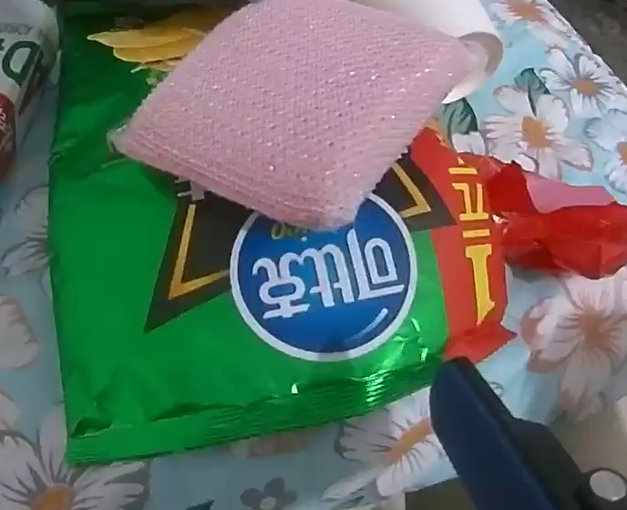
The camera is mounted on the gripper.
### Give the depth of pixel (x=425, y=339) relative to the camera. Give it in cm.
The camera is 14.7 cm from pixel (x=425, y=339).

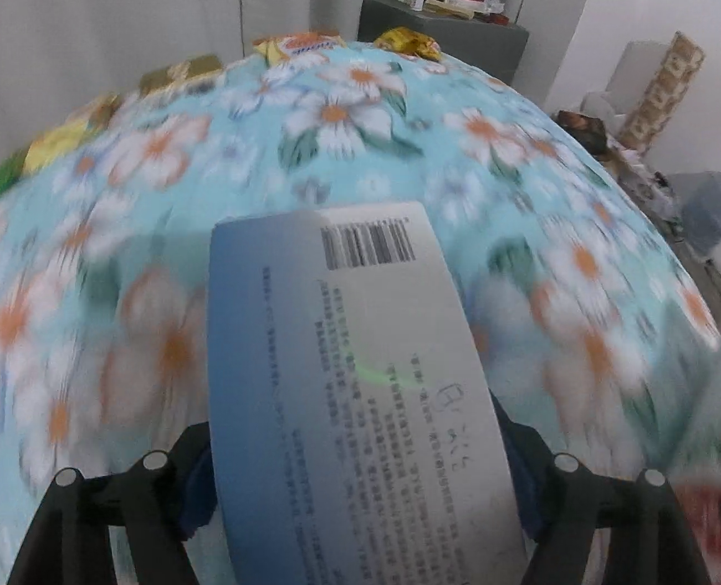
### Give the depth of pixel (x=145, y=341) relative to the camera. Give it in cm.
The camera is 11.2 cm from pixel (x=145, y=341).

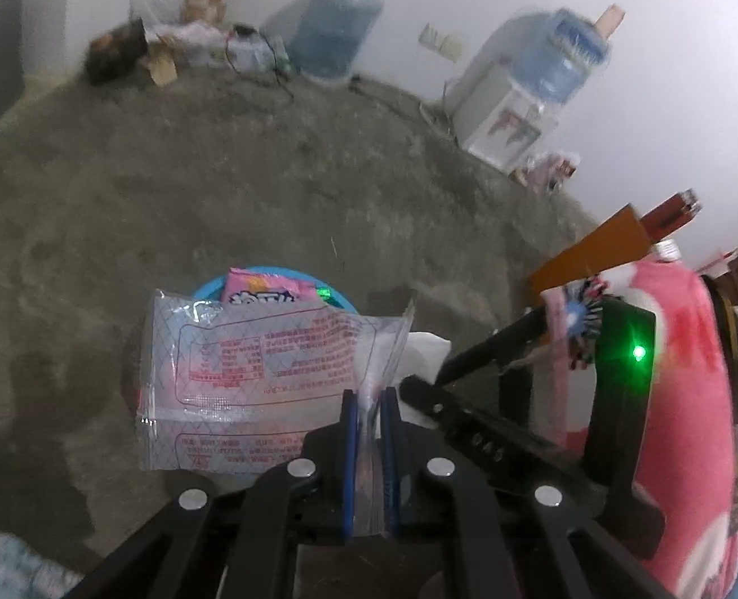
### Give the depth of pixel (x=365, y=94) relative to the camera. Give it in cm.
The camera is 112.3 cm from pixel (x=365, y=94).

